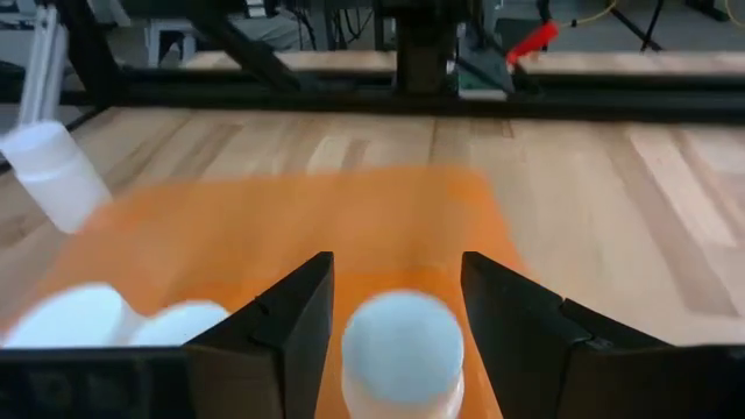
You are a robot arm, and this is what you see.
Relative to the gripper's fingertips, the white cap at (x=37, y=146) is positioned 21.4 centimetres to the left, 1.0 centimetres up and 13.3 centimetres forward.
Relative to the jaws, the side-to-side position of the bottle at (x=58, y=176) is 21.0 centimetres to the left.
The bottle at (x=58, y=176) lies ahead of the gripper tips, along the gripper axis, by 13.7 centimetres.
